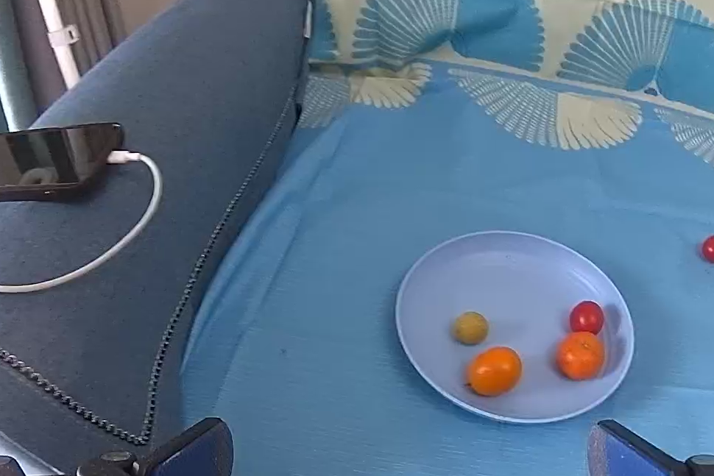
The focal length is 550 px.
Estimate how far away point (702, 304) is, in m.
0.477
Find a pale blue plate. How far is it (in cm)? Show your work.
Position in the image: (503, 257)
Edge pixels: (399, 286), (628, 368)
Span in the image = sqrt((628 - 399)**2 + (368 - 286)**2) = 243 px
Physical span ~ 19.8 cm
Distance from the camera = focal length * physical span / span in the image = 550 * 19.8 / 243 = 44.8 cm
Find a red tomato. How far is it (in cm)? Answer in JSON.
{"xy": [585, 316], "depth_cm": 43.6}
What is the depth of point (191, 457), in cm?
10.9
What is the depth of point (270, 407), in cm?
39.5
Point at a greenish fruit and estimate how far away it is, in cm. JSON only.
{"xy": [470, 329], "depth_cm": 43.1}
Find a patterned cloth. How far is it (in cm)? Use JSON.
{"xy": [649, 96], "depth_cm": 69.6}
